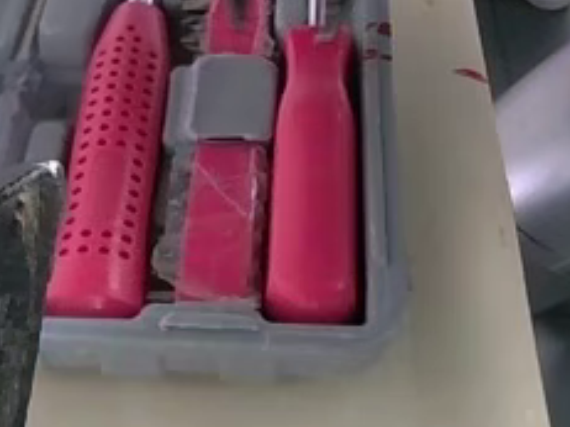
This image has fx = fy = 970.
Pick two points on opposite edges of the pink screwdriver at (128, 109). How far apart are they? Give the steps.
Physical span ≈ 2.0 cm
Opposite edges: (83, 105), (162, 113)
Apparent span = √((162 − 83)² + (113 − 105)²) = 79 px
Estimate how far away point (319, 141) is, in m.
0.241
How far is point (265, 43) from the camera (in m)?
0.266
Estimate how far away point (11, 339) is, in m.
0.087
